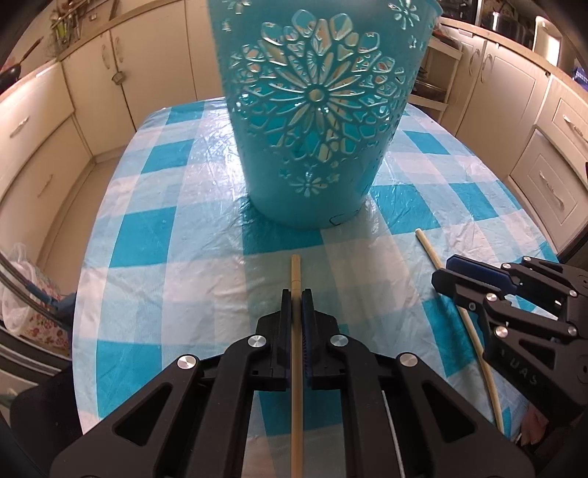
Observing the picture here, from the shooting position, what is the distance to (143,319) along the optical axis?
11.4 cm

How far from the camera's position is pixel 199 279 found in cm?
13.4

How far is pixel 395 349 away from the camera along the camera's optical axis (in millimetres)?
111

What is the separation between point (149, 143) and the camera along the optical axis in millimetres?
228

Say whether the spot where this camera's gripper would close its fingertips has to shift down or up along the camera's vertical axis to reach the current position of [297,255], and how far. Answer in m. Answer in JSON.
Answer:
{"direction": "up", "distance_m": 0.024}

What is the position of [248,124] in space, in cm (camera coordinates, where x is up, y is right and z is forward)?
(5.8, -2.2, 10.2)

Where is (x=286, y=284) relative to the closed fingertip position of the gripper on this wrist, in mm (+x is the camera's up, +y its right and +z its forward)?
(7, -3, 5)

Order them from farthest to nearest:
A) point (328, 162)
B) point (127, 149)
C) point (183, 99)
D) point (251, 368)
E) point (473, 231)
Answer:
point (183, 99)
point (127, 149)
point (473, 231)
point (328, 162)
point (251, 368)

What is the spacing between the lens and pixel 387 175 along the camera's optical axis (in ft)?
0.67

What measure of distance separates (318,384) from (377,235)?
0.12 meters

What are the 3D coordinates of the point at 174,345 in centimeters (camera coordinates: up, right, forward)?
(-6.2, -6.9, 10.8)

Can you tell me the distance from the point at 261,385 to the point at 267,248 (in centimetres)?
9.6

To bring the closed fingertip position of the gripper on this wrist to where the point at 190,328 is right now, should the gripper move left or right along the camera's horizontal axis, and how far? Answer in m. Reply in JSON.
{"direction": "left", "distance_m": 0.059}

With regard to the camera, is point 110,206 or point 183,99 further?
point 183,99

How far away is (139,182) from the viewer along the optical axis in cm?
18.7

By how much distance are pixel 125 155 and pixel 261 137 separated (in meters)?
0.23

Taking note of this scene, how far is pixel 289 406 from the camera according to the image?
3.66 inches

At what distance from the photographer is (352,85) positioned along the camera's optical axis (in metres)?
0.07

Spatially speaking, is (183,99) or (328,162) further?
(183,99)

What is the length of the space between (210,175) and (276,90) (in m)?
0.13

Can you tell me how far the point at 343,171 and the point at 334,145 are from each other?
0.064 ft

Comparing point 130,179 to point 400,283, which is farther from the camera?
point 130,179

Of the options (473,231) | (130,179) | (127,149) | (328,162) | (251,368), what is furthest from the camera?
(127,149)

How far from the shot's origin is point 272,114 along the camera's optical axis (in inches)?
3.56

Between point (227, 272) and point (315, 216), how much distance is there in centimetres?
6.7

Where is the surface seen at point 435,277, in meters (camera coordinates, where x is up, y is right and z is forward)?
(-0.025, 0.095, 0.127)

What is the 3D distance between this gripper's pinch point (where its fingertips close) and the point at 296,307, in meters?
0.007
